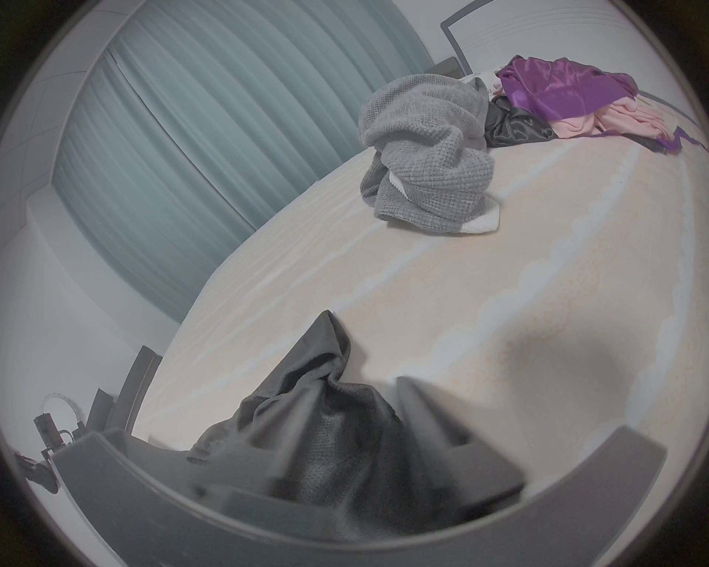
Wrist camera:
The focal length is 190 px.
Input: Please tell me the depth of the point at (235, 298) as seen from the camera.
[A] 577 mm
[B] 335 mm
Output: B
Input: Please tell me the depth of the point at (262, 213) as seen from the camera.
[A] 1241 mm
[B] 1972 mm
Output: A
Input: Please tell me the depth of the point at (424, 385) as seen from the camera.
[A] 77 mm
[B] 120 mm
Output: A
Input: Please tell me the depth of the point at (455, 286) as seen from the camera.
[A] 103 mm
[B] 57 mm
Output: A
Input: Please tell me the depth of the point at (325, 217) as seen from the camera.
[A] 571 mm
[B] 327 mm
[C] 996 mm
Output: B
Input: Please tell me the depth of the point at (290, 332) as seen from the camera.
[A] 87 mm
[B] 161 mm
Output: B
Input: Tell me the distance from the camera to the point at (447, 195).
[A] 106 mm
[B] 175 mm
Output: A
